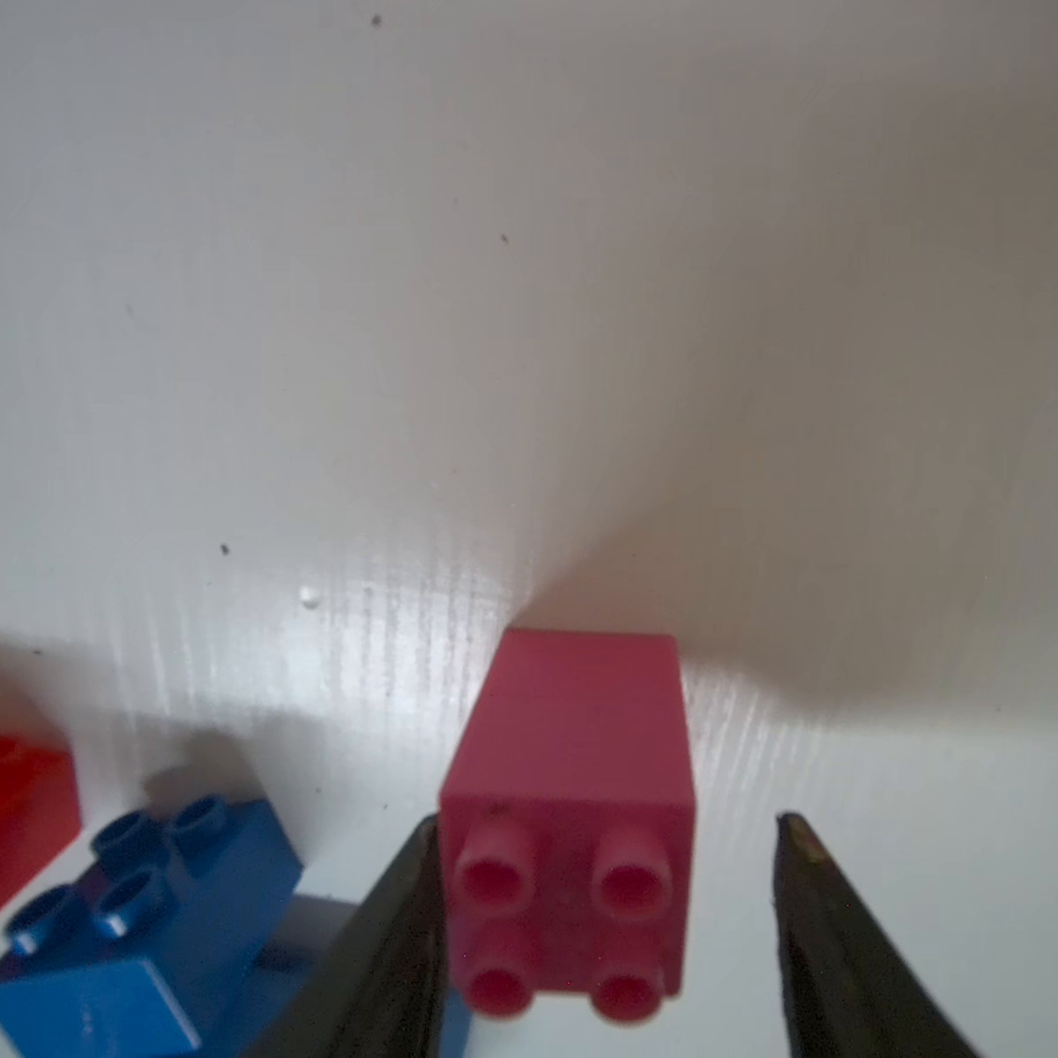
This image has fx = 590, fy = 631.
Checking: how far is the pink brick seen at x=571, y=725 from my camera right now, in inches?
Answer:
approx. 3.3 inches
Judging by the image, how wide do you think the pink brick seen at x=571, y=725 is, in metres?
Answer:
approx. 0.031 metres
